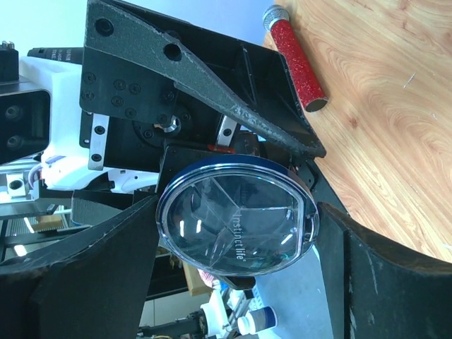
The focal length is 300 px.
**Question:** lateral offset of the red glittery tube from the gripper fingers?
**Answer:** 10.2 cm to the right or so.

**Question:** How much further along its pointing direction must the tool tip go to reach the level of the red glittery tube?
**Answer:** 32.5 cm more.

